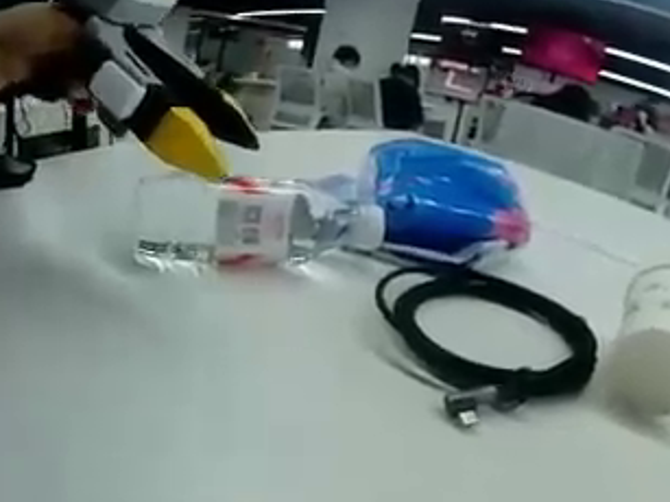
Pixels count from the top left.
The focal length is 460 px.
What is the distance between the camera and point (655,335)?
18.4 centimeters
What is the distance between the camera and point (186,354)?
22.6 centimeters
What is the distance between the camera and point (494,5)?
419.6 centimeters
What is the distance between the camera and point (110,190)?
47.7 centimeters
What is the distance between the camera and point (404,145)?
40.1 centimeters
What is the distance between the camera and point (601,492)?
15.5 centimeters
